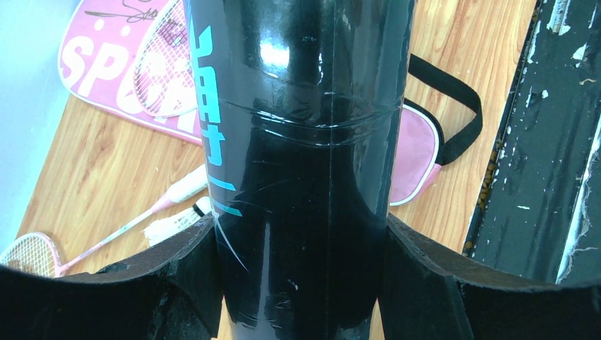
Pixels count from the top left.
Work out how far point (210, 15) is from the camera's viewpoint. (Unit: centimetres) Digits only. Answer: 8
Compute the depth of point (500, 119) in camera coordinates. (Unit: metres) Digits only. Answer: 0.28
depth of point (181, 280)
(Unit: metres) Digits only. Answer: 0.08
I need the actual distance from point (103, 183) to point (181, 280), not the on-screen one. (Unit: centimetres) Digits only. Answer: 51
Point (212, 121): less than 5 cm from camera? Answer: no
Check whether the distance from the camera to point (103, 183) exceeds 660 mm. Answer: no
